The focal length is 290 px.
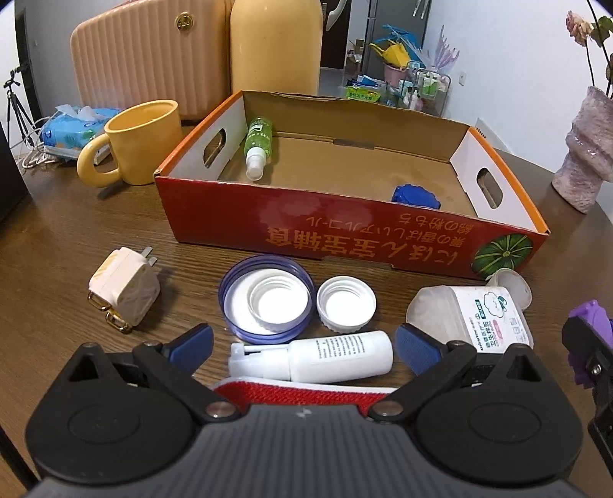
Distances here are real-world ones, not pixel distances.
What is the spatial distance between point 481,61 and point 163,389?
1756mm

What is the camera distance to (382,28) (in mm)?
1979

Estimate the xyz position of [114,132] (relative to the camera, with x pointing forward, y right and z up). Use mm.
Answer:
(239, -207, 134)

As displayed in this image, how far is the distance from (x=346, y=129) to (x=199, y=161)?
0.686 ft

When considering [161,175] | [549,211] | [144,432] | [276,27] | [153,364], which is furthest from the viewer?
[549,211]

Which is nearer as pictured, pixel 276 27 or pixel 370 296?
pixel 370 296

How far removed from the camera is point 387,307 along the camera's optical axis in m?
0.210

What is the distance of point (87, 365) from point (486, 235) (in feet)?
0.815

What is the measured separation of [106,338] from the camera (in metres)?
0.172

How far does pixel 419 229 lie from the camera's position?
19.4 cm

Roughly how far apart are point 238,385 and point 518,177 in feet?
1.755

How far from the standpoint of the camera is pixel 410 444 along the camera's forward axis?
46 mm

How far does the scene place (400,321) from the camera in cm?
20.2

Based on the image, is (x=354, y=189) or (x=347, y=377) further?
(x=354, y=189)

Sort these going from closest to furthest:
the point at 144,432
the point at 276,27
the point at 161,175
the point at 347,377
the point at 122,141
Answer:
1. the point at 144,432
2. the point at 347,377
3. the point at 161,175
4. the point at 122,141
5. the point at 276,27

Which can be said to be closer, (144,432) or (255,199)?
(144,432)

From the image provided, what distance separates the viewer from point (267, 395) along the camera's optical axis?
0.134 meters

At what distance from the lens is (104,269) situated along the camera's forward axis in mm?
165

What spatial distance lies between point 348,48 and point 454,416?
455.2 cm

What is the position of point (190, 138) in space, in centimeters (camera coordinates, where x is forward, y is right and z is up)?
(22.8, -10.3, 10.5)

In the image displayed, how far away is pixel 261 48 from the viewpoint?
313mm

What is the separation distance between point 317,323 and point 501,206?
0.757 feet

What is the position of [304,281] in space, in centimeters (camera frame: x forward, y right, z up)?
(20.1, -0.1, -1.8)
